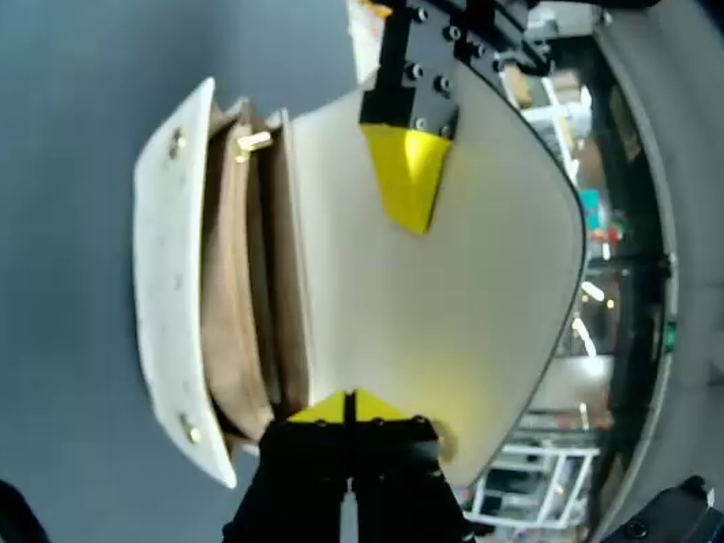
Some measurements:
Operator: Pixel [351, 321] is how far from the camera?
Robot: It's about 0.130 m away.
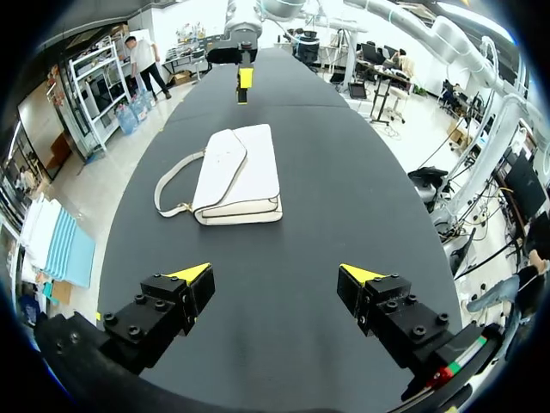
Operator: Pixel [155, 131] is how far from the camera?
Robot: It's about 2.196 m away.
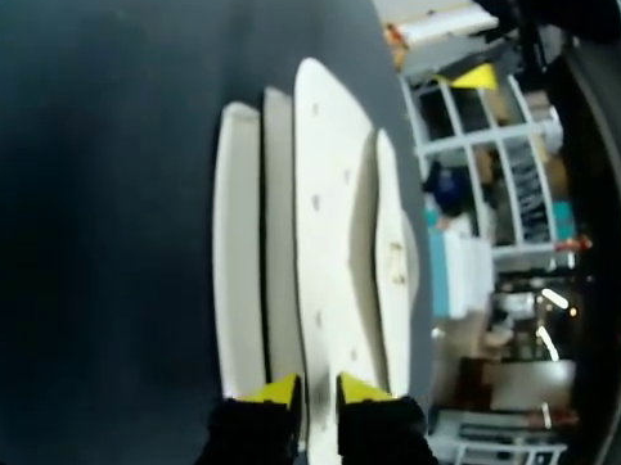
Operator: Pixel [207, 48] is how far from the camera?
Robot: It's about 0.144 m away.
